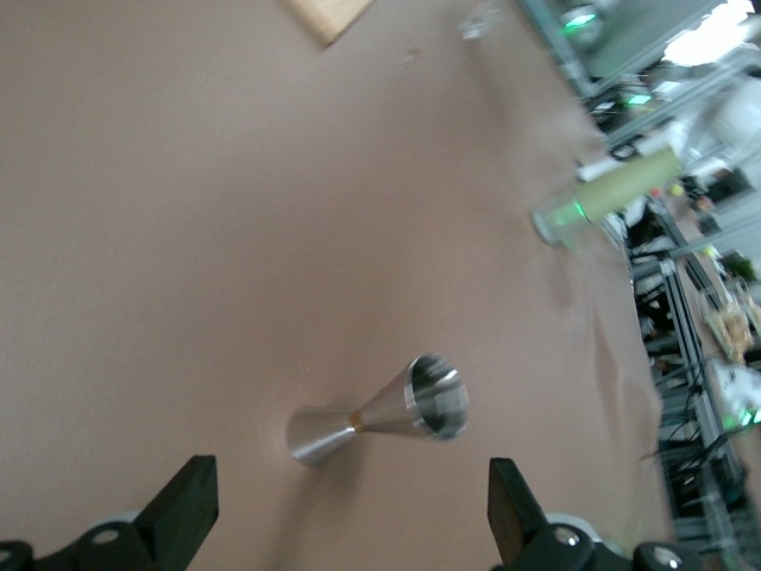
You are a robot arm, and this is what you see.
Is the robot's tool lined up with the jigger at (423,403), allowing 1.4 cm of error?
No.
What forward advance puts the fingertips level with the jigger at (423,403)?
Approximately 3.8 in.
